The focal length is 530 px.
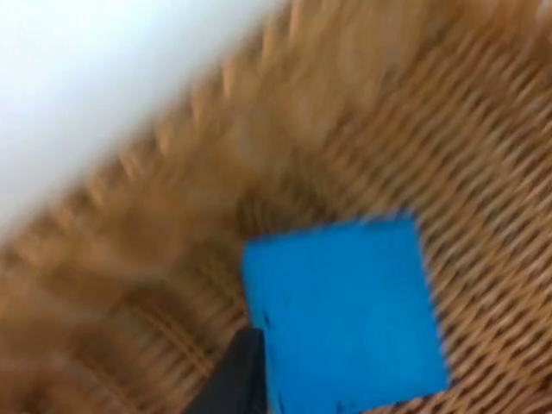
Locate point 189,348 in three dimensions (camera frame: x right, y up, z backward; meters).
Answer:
(-0.032, -0.047, -0.189)

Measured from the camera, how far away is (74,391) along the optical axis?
18.5 cm

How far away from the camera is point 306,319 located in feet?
0.441

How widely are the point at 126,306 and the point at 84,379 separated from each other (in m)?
0.028

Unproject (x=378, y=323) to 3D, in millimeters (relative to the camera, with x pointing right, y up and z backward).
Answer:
(26, -28, -138)

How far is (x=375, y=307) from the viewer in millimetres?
139

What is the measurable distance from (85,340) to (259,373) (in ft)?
0.368

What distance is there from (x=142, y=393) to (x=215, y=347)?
1.16 inches

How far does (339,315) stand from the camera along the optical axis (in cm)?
13.7

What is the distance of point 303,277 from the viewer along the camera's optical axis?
0.138 metres

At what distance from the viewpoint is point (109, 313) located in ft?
0.619

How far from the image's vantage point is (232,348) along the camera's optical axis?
0.340 ft

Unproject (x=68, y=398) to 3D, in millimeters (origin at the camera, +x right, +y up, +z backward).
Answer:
(-73, -63, -185)

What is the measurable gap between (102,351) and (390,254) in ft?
0.357

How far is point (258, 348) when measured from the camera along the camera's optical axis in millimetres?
103

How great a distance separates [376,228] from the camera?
5.65 inches
